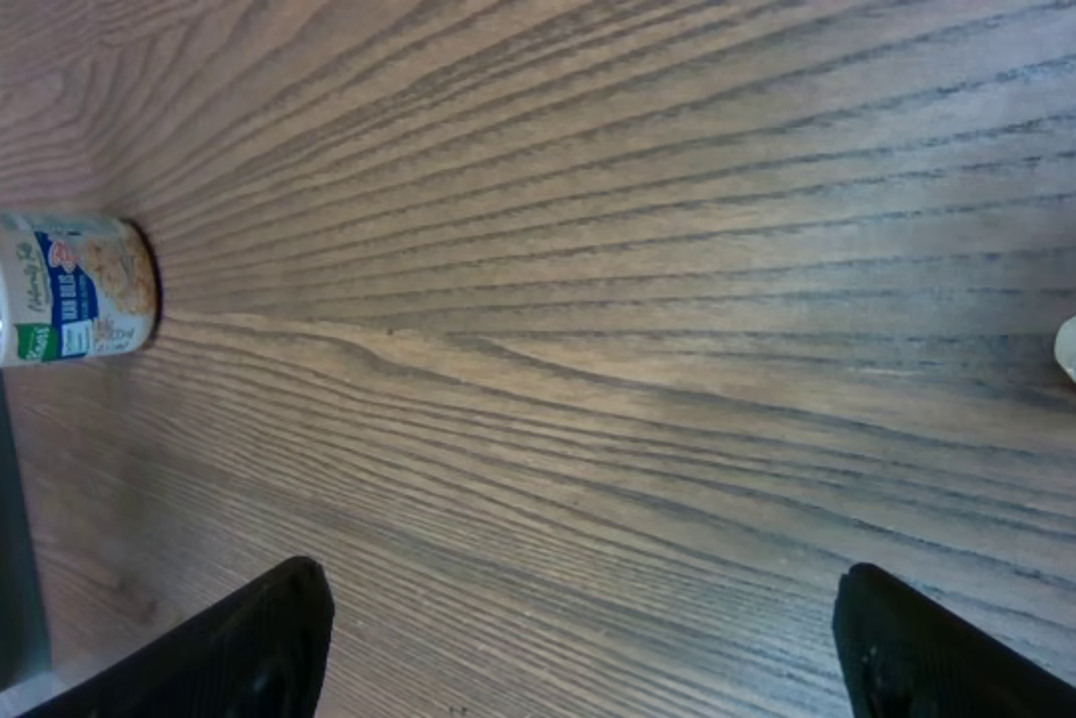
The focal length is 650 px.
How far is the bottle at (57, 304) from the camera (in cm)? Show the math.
Actual size ≈ 6.3 cm
Edge pixels: (57, 214), (57, 359)
Apparent size = 359 − 214 = 145 px
Distance = focal length × actual size / apparent size = 650 × 6.3 / 145 = 28.2 cm
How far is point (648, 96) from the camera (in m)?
0.157
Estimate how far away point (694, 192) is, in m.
0.155
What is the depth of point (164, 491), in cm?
33.2
